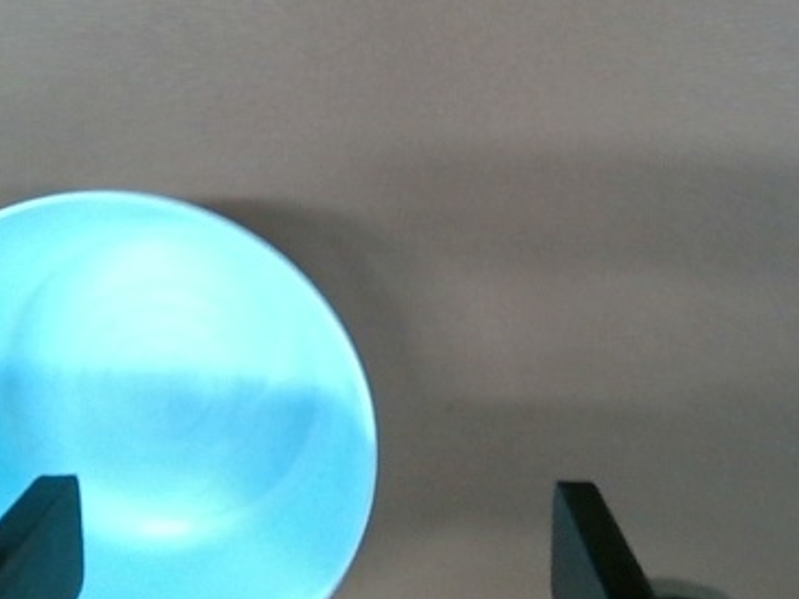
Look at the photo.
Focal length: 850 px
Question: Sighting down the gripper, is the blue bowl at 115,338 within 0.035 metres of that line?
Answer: nope

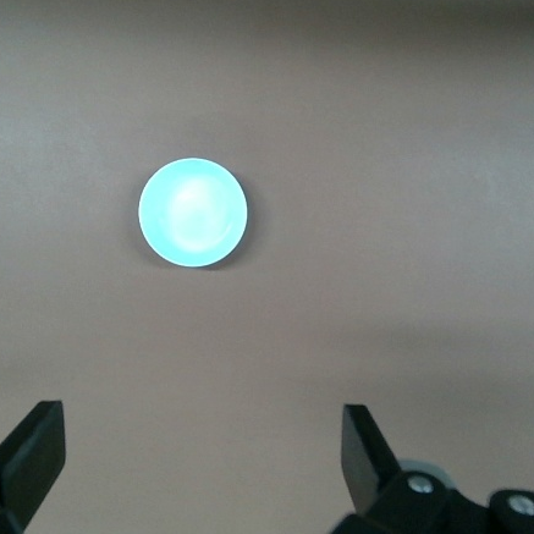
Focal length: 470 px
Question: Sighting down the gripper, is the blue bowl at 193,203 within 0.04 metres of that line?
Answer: nope

